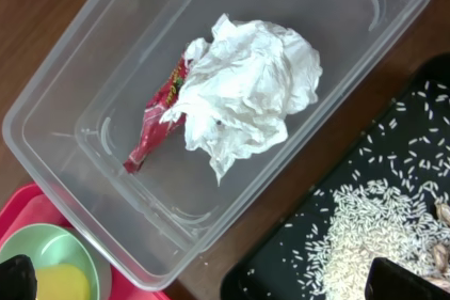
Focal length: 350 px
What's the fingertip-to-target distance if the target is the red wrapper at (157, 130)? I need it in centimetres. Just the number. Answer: 24.2
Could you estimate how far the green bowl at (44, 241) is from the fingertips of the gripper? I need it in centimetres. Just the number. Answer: 29.8
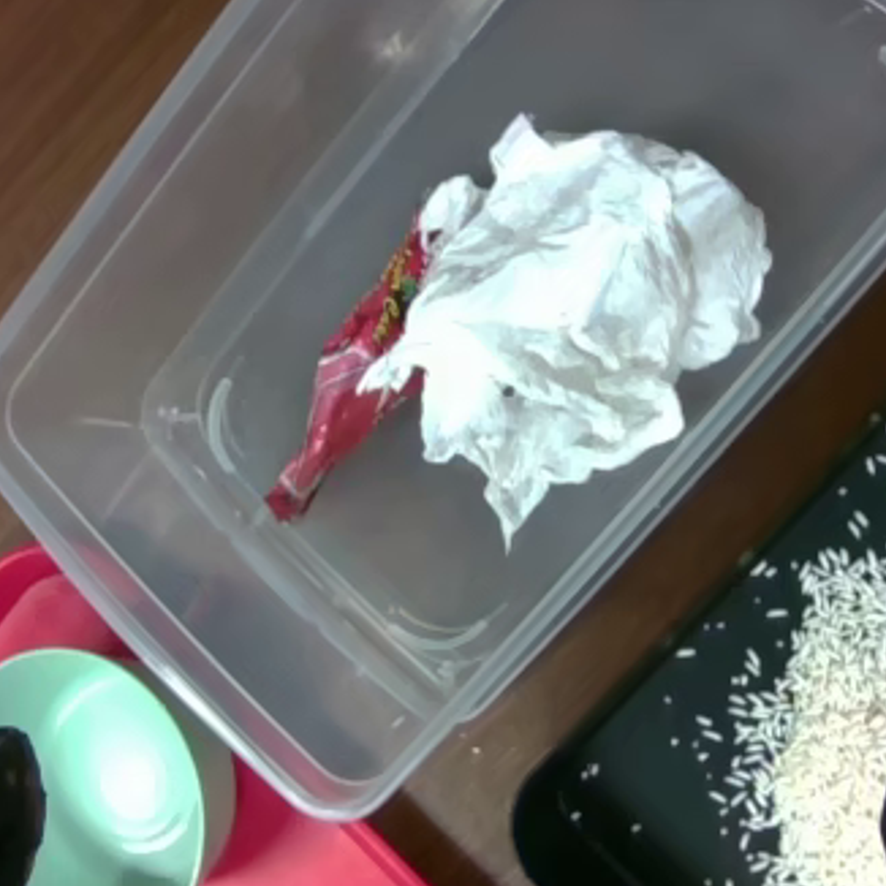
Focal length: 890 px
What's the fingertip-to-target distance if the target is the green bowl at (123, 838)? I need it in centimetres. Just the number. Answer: 31.0
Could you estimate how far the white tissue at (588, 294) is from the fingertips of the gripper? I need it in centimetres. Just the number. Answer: 22.0
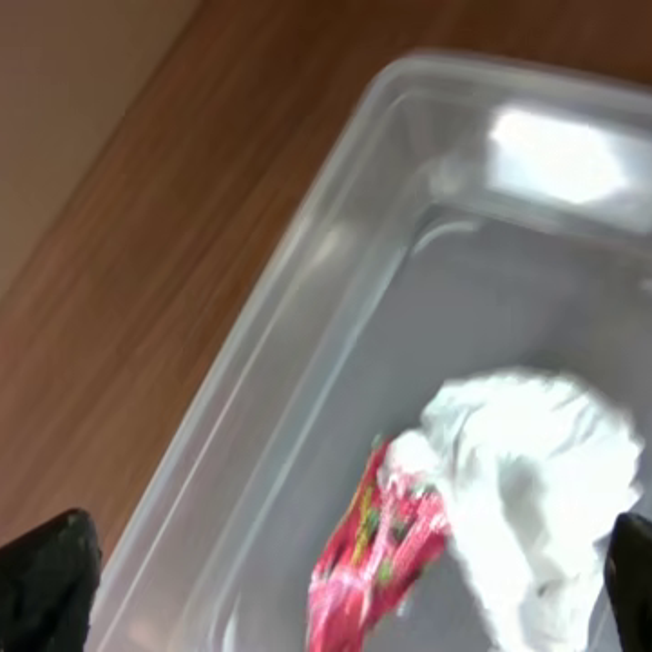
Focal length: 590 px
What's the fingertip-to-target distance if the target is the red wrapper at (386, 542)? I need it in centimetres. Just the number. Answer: 18.3
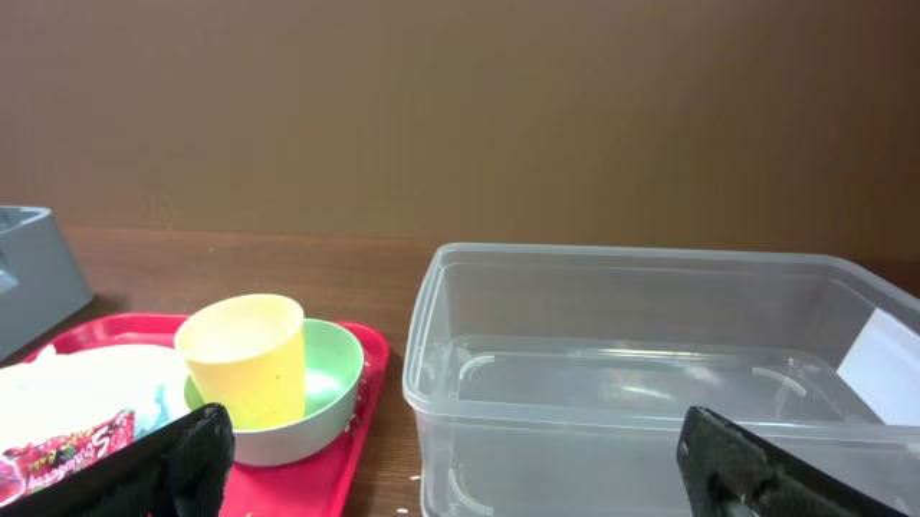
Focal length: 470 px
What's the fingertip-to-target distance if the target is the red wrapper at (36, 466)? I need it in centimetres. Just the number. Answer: 31.6
